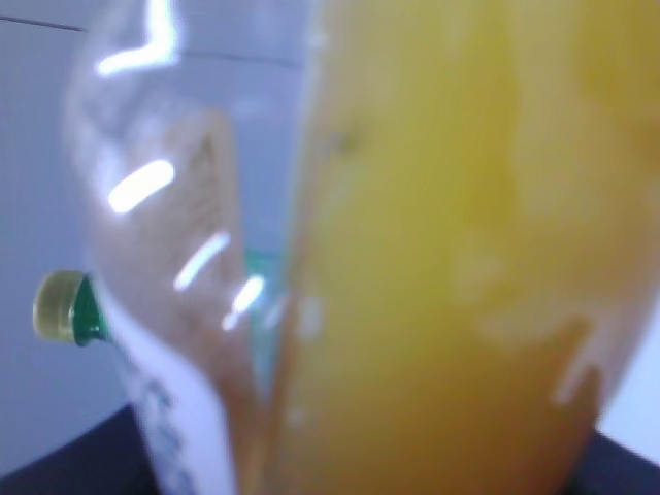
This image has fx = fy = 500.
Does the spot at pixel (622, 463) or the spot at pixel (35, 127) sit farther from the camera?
the spot at pixel (35, 127)

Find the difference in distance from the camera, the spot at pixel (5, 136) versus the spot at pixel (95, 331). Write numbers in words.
five centimetres

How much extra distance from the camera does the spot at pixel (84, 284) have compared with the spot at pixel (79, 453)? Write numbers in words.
fourteen centimetres

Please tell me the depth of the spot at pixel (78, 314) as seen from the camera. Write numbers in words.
twenty centimetres

